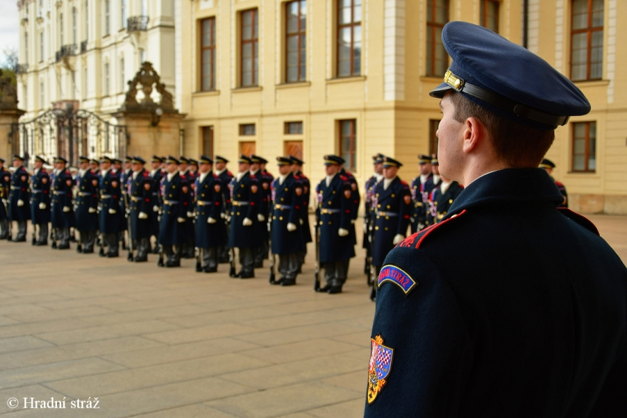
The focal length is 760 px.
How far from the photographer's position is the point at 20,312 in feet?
30.0

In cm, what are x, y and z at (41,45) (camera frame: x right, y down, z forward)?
(-1937, -1163, 5391)

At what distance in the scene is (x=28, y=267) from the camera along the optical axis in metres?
13.6

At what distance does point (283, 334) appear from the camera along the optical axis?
7.88 metres

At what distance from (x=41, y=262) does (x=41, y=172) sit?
4.12 metres

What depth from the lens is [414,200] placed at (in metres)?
12.8

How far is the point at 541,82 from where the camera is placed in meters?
1.72

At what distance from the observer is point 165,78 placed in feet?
108

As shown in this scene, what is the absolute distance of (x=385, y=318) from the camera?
1625 millimetres

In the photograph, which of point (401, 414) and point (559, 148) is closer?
point (401, 414)

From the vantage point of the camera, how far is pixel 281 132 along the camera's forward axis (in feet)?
85.1

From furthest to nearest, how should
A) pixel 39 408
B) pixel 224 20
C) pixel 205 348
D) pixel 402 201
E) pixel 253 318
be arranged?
pixel 224 20 → pixel 402 201 → pixel 253 318 → pixel 205 348 → pixel 39 408

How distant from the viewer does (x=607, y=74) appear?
23281 millimetres

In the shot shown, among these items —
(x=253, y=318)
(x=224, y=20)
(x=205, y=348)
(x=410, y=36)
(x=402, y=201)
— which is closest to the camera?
(x=205, y=348)

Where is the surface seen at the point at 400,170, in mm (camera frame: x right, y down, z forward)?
(2585, -1145, 22594)

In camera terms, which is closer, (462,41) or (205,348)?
(462,41)

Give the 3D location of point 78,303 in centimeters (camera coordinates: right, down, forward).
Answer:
(-303, 122, 975)

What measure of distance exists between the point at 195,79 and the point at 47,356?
2326cm

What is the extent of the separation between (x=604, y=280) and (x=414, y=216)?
10.9m

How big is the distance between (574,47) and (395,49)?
20.3 ft

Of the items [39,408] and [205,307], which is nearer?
[39,408]

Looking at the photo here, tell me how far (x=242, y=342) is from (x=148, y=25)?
1135 inches

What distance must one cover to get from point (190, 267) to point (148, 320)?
204 inches
